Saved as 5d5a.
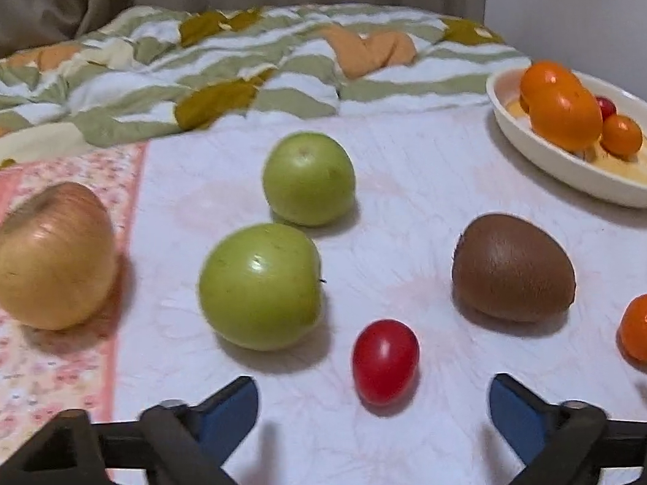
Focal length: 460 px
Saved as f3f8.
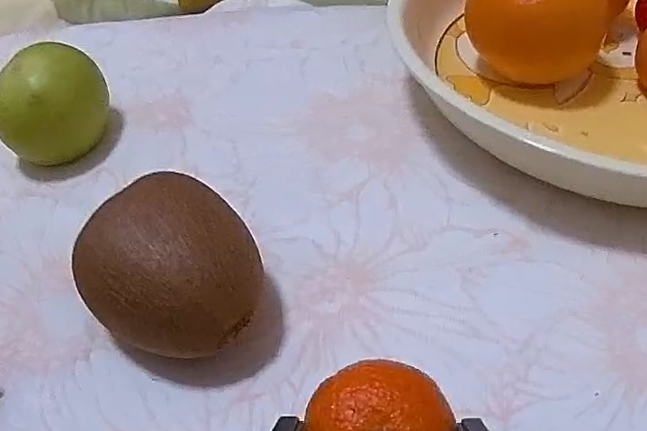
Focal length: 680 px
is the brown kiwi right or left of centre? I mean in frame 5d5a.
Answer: right
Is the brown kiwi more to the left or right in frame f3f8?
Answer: left
